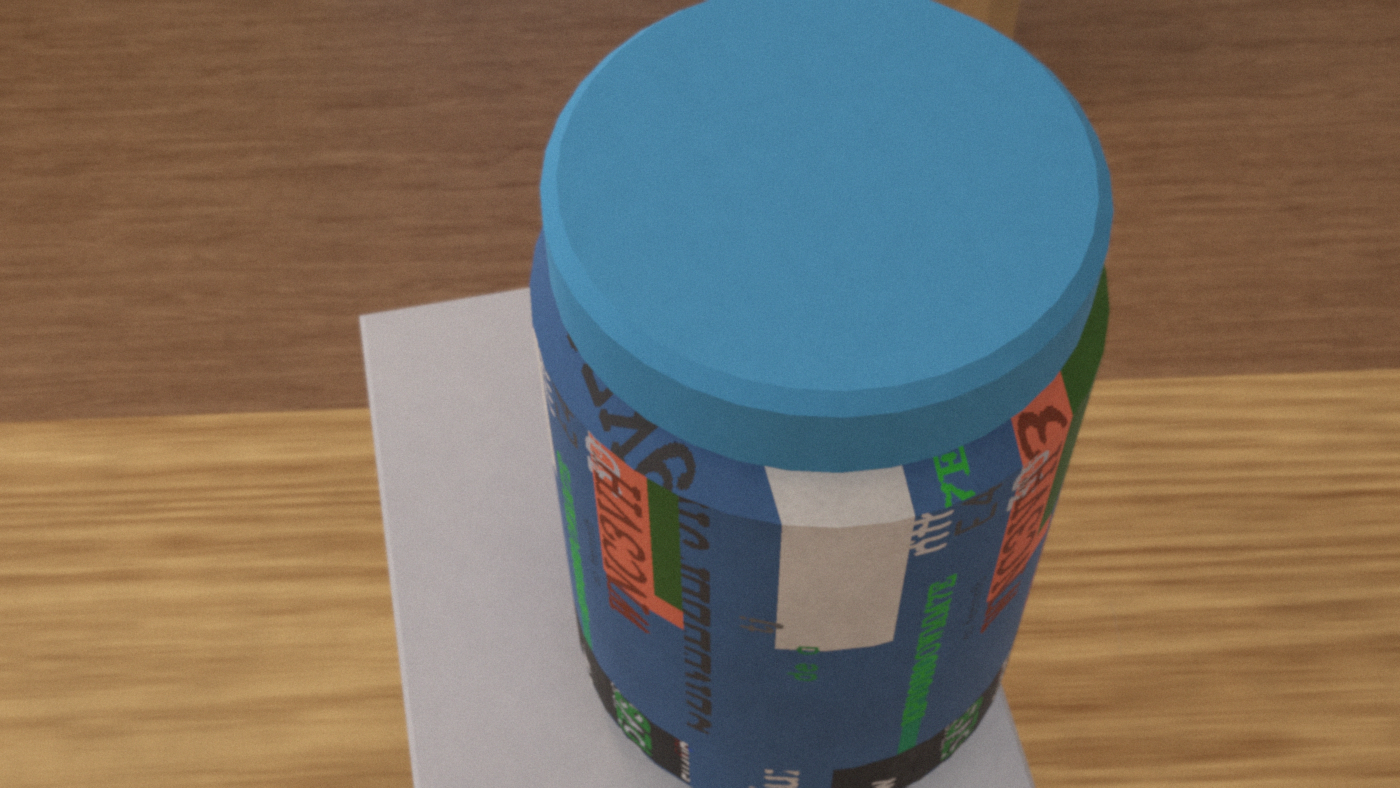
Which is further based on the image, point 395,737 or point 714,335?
point 395,737

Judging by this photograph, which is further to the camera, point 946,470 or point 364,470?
point 364,470

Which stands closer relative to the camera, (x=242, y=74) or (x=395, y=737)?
(x=395, y=737)

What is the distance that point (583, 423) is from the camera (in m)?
0.20

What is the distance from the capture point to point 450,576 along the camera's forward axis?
29.8 centimetres

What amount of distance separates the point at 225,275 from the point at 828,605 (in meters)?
1.51

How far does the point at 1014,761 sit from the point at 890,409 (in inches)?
4.53

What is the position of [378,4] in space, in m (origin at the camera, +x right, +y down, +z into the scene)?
(-0.342, -0.414, 1.850)

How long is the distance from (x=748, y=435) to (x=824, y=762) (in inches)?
3.20

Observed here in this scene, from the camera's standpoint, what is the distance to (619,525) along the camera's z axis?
215 mm

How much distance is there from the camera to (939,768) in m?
0.28

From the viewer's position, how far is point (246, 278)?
5.386 feet

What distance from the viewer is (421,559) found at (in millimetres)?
300

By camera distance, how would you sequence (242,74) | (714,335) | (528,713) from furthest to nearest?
(242,74)
(528,713)
(714,335)

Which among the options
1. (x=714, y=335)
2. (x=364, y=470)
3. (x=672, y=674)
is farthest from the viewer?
(x=364, y=470)

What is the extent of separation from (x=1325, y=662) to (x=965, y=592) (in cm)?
43.3

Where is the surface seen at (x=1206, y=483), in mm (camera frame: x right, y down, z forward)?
(188, 33, 647)

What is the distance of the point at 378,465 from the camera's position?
1.022 ft

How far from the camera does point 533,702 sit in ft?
0.93

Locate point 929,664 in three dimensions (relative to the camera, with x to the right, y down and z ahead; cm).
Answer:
(3.1, 3.6, 23.3)

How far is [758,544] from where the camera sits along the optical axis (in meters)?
0.20

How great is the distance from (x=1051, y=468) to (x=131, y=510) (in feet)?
1.66
